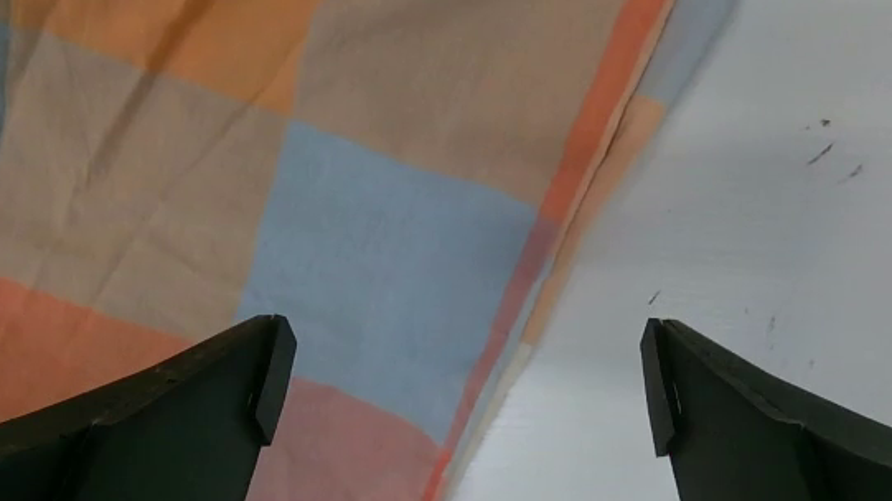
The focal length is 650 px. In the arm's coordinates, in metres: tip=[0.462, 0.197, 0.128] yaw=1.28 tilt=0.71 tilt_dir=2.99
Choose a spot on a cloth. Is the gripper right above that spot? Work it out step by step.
Cloth: pixel (312, 89)
Where the gripper would land: (506, 255)
Error right in the picture: about -0.071 m
Error up in the picture: about 0.060 m
Picture right, in the arm's axes = (cos(yaw), sin(yaw)) = (cos(1.28), sin(1.28)) = (0.287, 0.958)
Picture up, in the arm's axes = (-sin(yaw), cos(yaw)) = (-0.958, 0.287)
Move = error right * picture right + error up * picture up = -0.071 * (0.287, 0.958) + 0.060 * (-0.958, 0.287) = (-0.078, -0.051) m
New position = tip + move = (0.462, 0.197) + (-0.078, -0.051) = (0.384, 0.146) m
Length of the move = sqrt((-0.078)^2 + (-0.051)^2) = 0.093 m
Lined up (within 0.02 m)? 0.093 >= 0.02, so no
